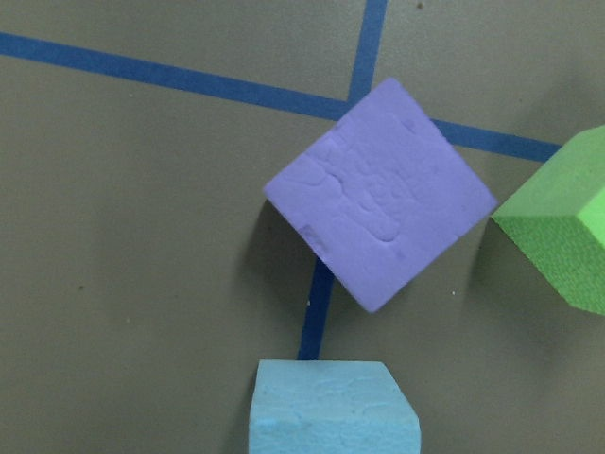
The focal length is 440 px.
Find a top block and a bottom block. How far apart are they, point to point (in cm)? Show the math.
Top block: pixel (381, 194), depth ≈ 15.1 cm
Bottom block: pixel (318, 407), depth ≈ 15.8 cm
Difference in the image plane ≈ 8.0 cm
Depth difference = 15.8 - 15.1 = 0.7 cm
Distance = √(difference in the image plane² + depth difference²) = √(8.0² + 0.7²) = 8.0 cm
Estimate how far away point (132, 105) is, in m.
0.20
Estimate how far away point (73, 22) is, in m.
0.20
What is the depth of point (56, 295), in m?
0.20
